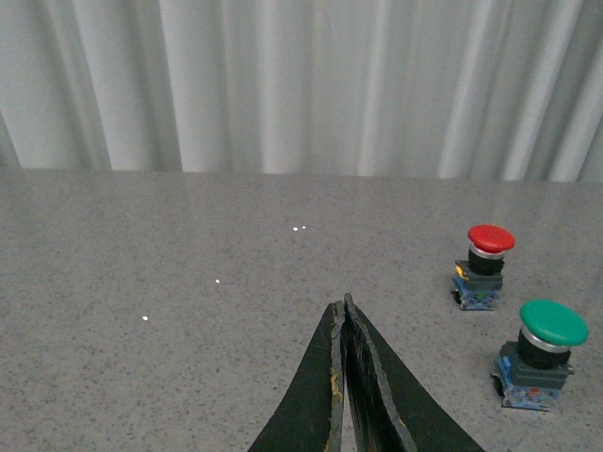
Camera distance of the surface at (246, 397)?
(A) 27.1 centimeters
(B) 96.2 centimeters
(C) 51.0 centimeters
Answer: (A) 27.1 centimeters
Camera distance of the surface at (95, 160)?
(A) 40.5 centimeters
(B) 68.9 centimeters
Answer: (B) 68.9 centimeters
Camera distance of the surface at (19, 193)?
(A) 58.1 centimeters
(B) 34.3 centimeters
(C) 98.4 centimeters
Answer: (A) 58.1 centimeters
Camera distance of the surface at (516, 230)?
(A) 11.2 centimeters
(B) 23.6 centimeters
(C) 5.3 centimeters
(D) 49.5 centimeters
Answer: (D) 49.5 centimeters
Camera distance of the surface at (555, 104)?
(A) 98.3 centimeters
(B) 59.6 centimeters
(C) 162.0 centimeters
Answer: (B) 59.6 centimeters
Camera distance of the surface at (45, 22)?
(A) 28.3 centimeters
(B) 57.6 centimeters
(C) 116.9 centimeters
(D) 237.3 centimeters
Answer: (B) 57.6 centimeters
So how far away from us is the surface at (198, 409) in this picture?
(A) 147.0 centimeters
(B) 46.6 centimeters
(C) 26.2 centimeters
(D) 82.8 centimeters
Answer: (C) 26.2 centimeters
